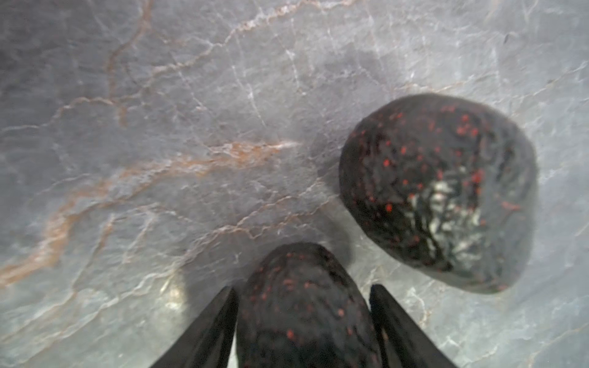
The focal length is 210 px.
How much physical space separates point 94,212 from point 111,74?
4.9 cm

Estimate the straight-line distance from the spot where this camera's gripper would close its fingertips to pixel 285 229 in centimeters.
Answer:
3.0

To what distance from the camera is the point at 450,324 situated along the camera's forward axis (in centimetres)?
14.0

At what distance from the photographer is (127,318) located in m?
0.087

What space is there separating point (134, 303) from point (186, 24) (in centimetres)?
10.9

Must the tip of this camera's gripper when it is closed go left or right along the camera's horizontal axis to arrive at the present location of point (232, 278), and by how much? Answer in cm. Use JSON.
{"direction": "left", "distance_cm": 2.9}

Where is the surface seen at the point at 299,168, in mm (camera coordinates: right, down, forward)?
(1, -6, 99)

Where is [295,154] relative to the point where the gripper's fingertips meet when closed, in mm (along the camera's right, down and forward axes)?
(1, -63, 4)

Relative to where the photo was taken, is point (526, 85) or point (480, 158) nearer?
point (480, 158)

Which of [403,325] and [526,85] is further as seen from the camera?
[526,85]

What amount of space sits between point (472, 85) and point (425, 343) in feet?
0.430

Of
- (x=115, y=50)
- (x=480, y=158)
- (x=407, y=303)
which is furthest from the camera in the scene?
(x=407, y=303)

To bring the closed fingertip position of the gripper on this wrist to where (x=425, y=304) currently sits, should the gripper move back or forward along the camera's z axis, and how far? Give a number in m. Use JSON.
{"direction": "forward", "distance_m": 0.037}

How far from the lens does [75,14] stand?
72 mm

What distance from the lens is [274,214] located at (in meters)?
0.099

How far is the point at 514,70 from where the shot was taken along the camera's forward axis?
0.128 m

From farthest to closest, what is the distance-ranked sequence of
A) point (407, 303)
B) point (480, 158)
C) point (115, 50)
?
point (407, 303)
point (115, 50)
point (480, 158)

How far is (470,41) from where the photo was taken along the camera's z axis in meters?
0.117

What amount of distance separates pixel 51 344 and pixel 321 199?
0.123 metres

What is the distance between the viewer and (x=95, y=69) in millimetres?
75

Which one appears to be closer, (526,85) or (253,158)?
(253,158)

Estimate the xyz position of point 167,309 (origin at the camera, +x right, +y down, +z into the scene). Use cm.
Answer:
(-5.7, 5.3, 9.1)

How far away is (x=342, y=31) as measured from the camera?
0.097m

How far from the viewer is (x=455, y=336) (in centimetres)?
14.2

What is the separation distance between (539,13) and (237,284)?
0.231 meters

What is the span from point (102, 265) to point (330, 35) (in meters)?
0.134

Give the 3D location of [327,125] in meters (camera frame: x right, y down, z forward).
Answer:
(0.015, -0.025, 0.101)
